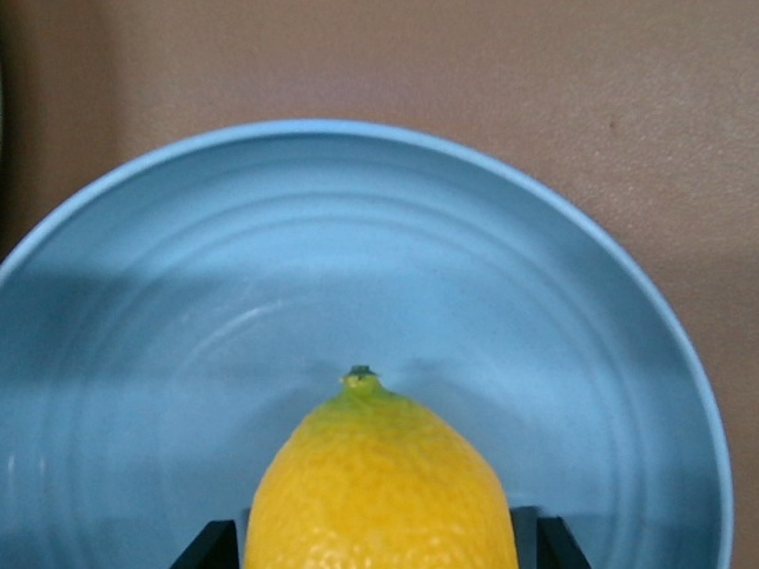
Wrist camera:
Q1. How far up or down in the gripper frame must the TCP shift to be aligned with the blue plate located at (x=185, y=304)?
A1. Up 7.0 cm

Q2. Which way, up or down in the wrist camera picture, should the jaws move so they point straight at the yellow lemon located at (x=379, y=525)?
A2. Up

